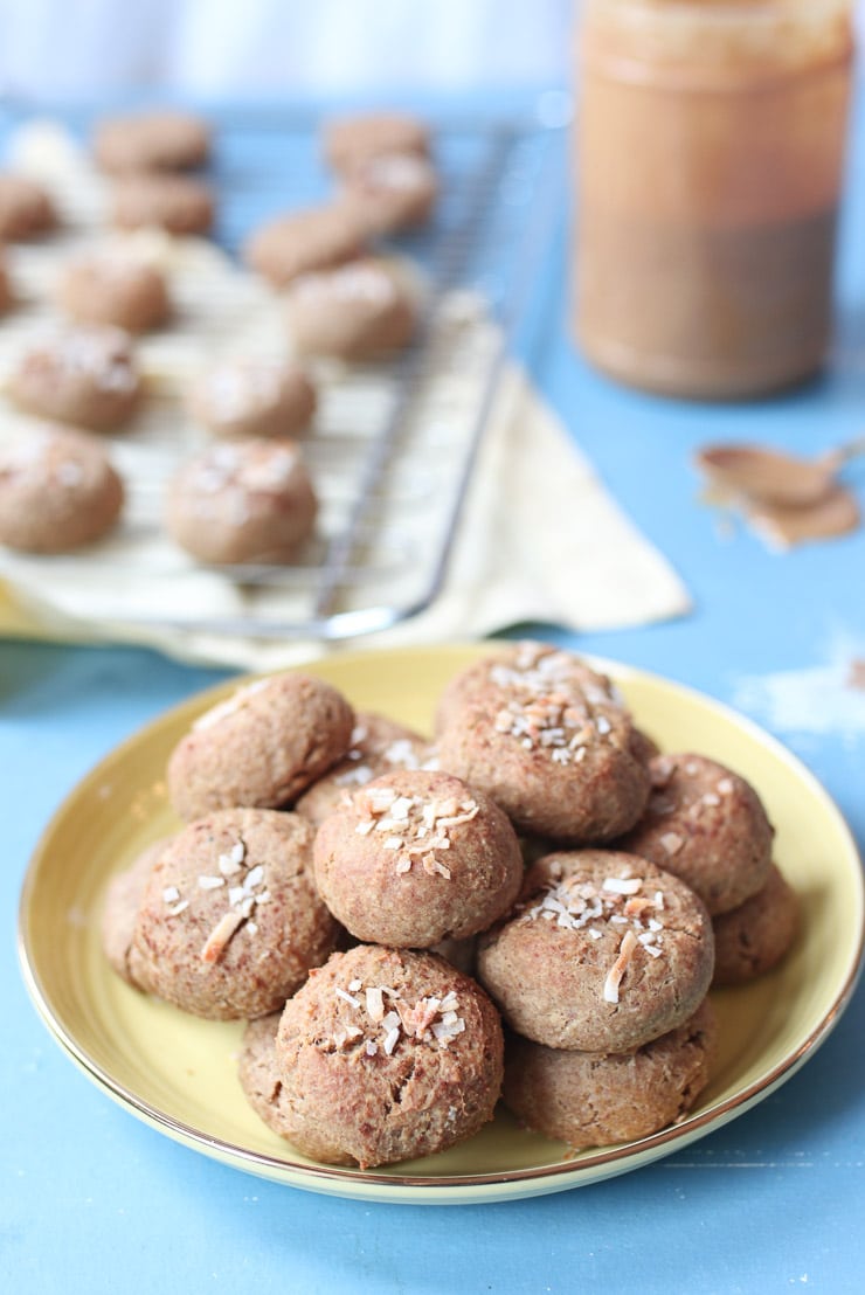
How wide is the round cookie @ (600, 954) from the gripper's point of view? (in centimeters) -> About 5.0 cm across.
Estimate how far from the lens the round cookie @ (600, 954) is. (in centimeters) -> 48.4 cm, roughly.
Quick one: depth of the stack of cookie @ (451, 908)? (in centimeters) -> It's roughly 48.0 cm from the lens.
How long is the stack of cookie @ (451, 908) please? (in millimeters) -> I'd say 149 mm.
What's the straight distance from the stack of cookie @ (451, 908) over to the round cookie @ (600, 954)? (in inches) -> It comes to 1.3 in.
